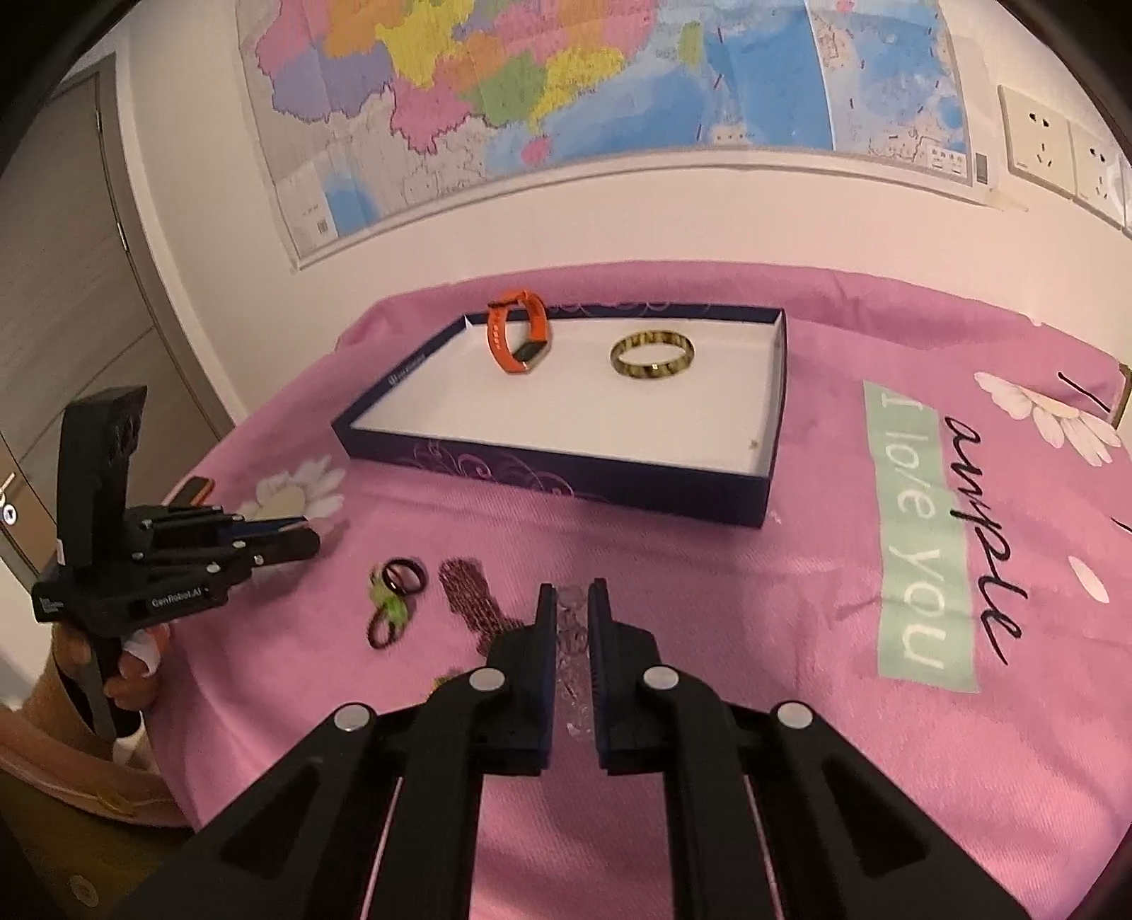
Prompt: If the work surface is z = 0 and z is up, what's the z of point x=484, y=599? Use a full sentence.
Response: Relative to the work surface, the height of point x=484, y=599 is 0.0 cm.

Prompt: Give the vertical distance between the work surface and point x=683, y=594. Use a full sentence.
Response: Relative to the work surface, the height of point x=683, y=594 is 0.0 cm.

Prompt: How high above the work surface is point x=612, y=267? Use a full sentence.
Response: Measured up from the work surface, point x=612, y=267 is at 4.0 cm.

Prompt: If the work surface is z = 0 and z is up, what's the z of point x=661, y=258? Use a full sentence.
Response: Point x=661, y=258 is 4.3 cm above the work surface.

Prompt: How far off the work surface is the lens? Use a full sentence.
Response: The lens's height over the work surface is 15.2 cm.

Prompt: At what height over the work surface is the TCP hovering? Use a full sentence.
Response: The fingertips are 4.0 cm off the work surface.

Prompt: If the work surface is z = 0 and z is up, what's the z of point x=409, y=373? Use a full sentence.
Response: Point x=409, y=373 is 1.8 cm above the work surface.

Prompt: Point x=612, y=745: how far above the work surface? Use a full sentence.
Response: Relative to the work surface, the height of point x=612, y=745 is 7.4 cm.

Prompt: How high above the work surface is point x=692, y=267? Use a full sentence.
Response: Measured up from the work surface, point x=692, y=267 is at 3.8 cm.

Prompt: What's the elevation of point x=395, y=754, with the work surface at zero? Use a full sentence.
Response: Measured up from the work surface, point x=395, y=754 is at 8.2 cm.

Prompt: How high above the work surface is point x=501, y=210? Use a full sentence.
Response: Relative to the work surface, the height of point x=501, y=210 is 11.7 cm.

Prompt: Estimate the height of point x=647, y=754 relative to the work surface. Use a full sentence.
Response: Point x=647, y=754 is 7.1 cm above the work surface.

